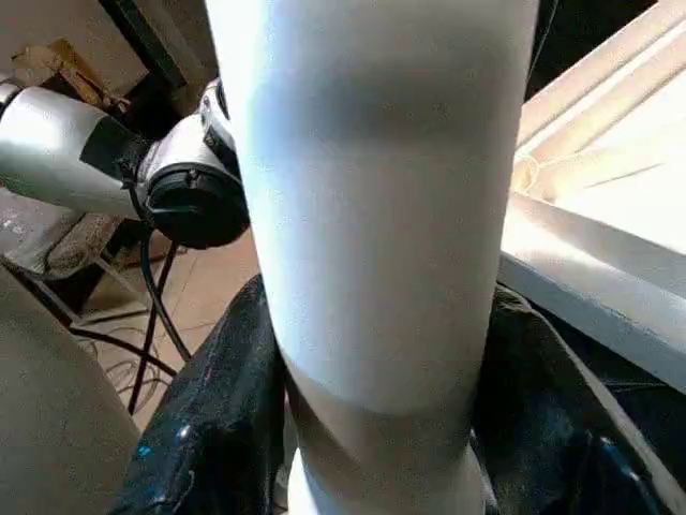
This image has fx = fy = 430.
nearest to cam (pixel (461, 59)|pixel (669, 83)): Pixel (461, 59).
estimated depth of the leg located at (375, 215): 5.1 centimetres.
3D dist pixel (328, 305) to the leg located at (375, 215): 1.5 centimetres.
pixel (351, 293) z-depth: 5.7 centimetres.
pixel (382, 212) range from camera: 5.1 centimetres.
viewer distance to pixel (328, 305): 5.9 centimetres.
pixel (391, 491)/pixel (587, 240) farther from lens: Pixel (587, 240).
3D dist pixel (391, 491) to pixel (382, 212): 5.8 centimetres.
